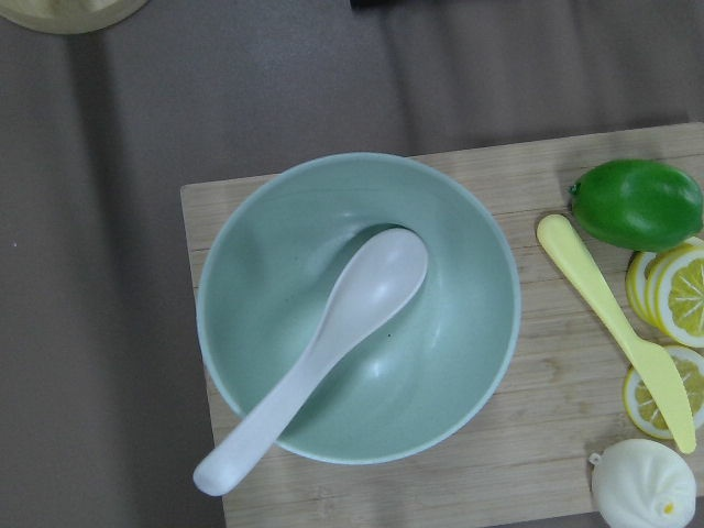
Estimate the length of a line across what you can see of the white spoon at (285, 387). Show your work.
Physical span ≈ 14.8 cm
Edge pixels: (198, 487), (417, 236)
Apparent span = sqrt((417 - 198)^2 + (487 - 236)^2) = 333 px
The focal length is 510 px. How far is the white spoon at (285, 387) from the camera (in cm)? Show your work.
Depth = focal length * physical span / apparent span = 510 * 14.8 / 333 = 22.7 cm
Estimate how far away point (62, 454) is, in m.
0.330
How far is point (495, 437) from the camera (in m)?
0.323
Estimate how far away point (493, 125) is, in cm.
32.8
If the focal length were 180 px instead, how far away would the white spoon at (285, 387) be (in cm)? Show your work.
Depth = focal length * physical span / apparent span = 180 * 14.8 / 333 = 8.0 cm
